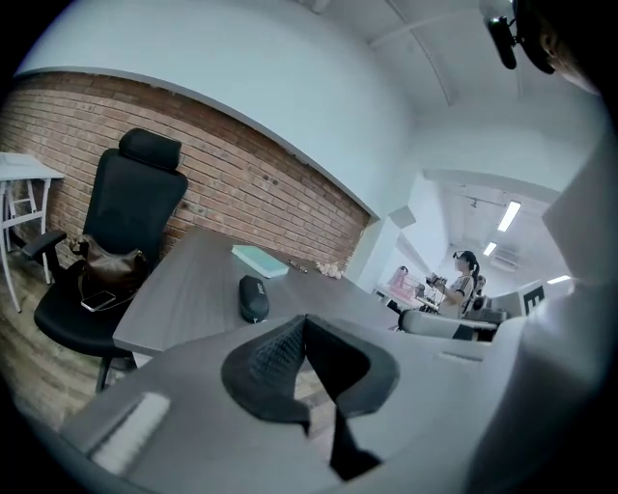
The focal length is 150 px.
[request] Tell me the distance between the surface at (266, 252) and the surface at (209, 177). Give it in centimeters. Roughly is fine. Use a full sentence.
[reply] The distance of the surface at (266, 252) from the surface at (209, 177) is about 57 centimeters.
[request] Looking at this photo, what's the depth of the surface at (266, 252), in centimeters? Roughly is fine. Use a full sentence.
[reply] Measured from the camera, the surface at (266, 252) is 91 centimeters away.
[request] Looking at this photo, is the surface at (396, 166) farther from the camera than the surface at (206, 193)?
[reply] yes
